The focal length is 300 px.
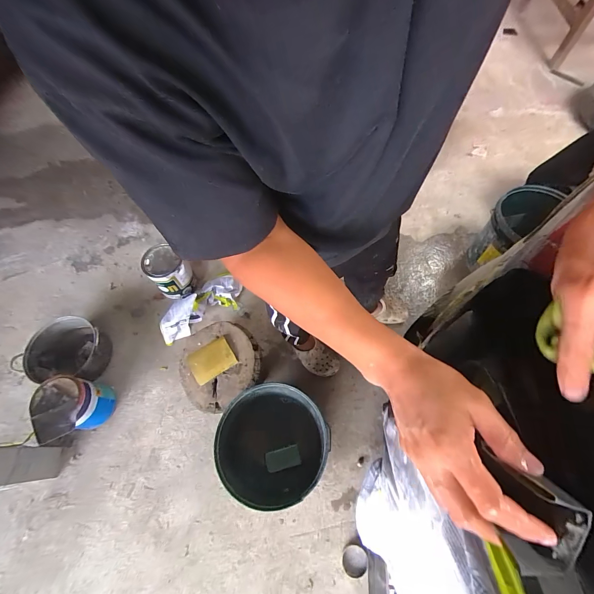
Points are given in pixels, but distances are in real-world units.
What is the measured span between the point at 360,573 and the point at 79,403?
3.345 ft

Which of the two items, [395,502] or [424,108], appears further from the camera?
[395,502]

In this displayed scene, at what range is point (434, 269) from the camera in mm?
1356

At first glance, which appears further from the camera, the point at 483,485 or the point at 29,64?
the point at 483,485

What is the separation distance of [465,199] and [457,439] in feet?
5.32

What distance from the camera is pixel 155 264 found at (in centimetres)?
120.2

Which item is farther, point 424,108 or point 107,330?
point 107,330

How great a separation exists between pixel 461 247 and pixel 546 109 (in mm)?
1182

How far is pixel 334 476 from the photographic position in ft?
3.39

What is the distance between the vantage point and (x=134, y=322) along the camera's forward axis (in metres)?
1.30

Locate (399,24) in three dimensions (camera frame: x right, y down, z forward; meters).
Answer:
(0.060, -0.161, 0.178)

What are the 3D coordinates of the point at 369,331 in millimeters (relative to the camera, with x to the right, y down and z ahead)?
(71, 33, 294)

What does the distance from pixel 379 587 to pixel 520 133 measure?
2.24 metres

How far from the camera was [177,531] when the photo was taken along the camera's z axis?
3.157 feet

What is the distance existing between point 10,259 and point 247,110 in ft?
6.22

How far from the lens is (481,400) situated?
0.24 m

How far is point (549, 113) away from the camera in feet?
5.72

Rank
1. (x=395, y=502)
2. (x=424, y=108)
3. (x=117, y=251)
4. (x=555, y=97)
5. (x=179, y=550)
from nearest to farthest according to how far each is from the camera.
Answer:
(x=424, y=108)
(x=395, y=502)
(x=179, y=550)
(x=117, y=251)
(x=555, y=97)

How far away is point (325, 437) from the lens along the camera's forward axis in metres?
0.82

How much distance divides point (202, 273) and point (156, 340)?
1.148 ft

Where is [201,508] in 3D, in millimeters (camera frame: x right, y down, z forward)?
(-312, 693, 990)

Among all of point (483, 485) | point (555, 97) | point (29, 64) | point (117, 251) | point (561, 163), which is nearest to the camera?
point (29, 64)

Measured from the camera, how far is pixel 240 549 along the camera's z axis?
93.9 centimetres
